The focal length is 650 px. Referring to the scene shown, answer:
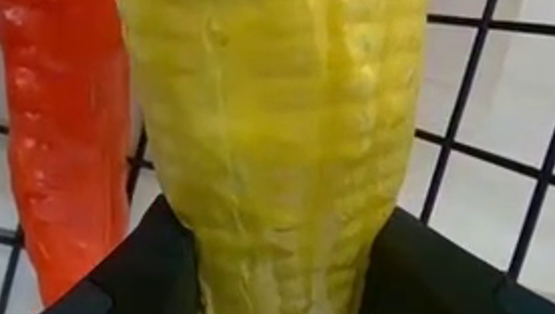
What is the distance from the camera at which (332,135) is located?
79 mm

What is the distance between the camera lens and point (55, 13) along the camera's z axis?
13.5cm

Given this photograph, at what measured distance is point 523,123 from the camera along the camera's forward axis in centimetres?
20.8

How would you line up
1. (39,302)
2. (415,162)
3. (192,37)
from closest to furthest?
(192,37) < (39,302) < (415,162)

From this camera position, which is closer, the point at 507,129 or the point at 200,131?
the point at 200,131

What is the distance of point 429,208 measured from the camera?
19.6 cm

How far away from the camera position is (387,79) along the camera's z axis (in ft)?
0.263

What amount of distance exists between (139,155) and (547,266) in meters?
0.136

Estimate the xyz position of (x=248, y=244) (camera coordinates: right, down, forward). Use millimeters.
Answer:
(-4, 11, 85)

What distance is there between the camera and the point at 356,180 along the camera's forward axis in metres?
0.084

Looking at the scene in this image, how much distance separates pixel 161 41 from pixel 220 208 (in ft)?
0.074

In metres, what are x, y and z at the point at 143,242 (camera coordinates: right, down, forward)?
(-0.018, 0.011, 0.085)

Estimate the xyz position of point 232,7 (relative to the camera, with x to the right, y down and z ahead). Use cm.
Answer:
(-0.5, -1.6, 7.1)

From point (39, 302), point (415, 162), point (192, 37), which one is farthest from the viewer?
point (415, 162)

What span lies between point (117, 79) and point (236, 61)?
7.9cm

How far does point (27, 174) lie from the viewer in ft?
0.480

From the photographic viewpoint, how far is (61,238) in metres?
0.153

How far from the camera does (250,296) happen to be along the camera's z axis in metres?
0.089

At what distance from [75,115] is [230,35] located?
0.082 meters

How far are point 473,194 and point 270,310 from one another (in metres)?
0.133

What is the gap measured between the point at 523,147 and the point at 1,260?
0.159 metres
